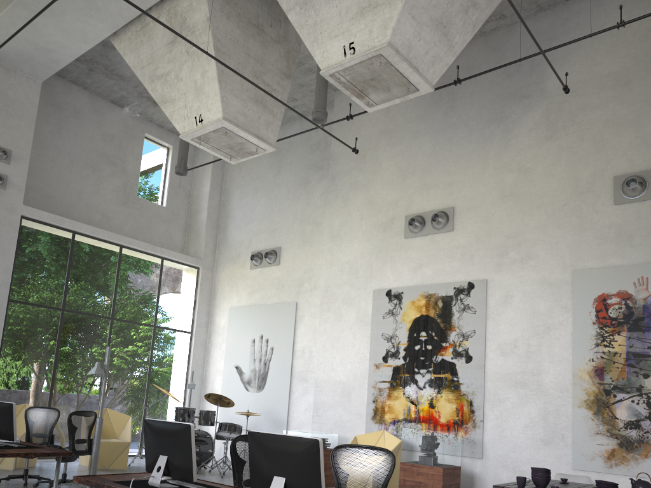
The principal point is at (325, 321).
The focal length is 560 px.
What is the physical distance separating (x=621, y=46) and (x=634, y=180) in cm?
235

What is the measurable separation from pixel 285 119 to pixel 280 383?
21.7ft

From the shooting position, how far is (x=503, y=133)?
9.86 metres

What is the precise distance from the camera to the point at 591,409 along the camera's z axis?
323 inches

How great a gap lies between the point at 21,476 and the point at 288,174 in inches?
349

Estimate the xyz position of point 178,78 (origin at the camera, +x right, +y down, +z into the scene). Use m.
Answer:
(-2.42, -4.01, 9.21)

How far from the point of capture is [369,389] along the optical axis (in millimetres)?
10747

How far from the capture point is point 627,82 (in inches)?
341

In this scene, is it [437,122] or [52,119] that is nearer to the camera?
[437,122]

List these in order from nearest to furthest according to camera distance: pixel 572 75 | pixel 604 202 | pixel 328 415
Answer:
1. pixel 604 202
2. pixel 572 75
3. pixel 328 415

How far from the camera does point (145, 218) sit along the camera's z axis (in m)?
14.4

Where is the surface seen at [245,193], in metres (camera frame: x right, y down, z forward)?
(-2.12, -3.40, 14.81)

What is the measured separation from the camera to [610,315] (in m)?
8.26

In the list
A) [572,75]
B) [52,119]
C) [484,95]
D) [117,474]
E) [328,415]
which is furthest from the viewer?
[52,119]

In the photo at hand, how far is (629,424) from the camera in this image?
787cm

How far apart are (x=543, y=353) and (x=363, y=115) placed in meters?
6.45

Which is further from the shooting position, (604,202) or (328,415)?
(328,415)

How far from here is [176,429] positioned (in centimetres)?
467

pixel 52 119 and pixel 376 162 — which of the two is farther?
pixel 52 119

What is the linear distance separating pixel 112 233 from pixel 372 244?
6.07 meters

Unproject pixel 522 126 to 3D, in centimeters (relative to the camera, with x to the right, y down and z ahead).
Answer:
(341, -338, 964)

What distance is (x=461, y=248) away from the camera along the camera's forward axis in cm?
1002

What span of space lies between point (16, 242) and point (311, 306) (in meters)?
6.20
